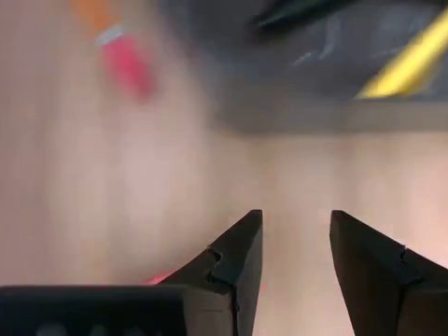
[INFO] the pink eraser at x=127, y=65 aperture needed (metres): 0.014
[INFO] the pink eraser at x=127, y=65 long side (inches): 1.1
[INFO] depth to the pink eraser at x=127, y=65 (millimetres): 132
